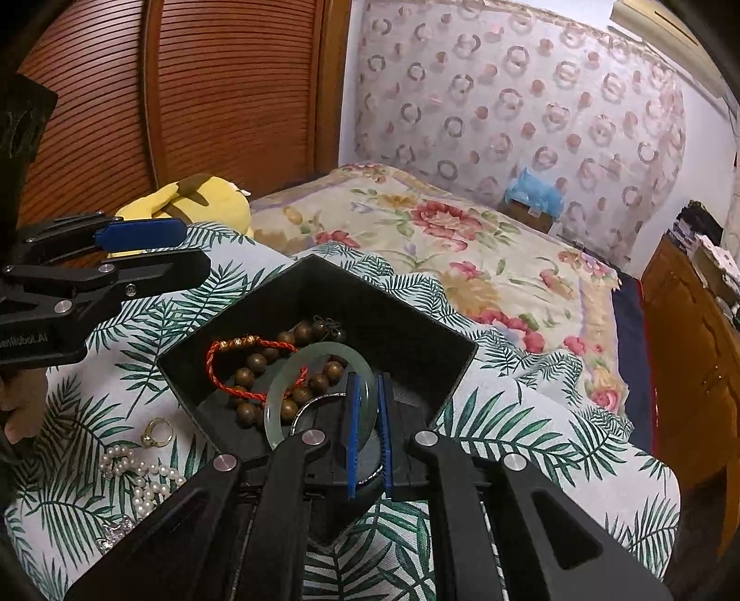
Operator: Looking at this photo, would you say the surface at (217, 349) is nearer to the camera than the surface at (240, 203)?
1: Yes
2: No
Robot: 1
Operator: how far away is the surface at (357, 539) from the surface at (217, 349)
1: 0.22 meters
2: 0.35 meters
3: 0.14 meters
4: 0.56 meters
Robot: 3
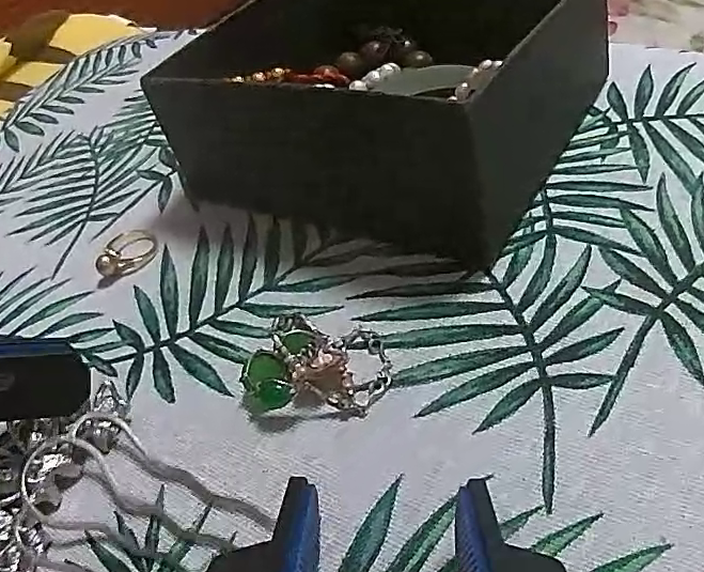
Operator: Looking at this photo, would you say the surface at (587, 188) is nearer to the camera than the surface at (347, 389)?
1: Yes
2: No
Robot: 2
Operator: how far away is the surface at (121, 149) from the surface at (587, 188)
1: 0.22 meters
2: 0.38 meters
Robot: 1
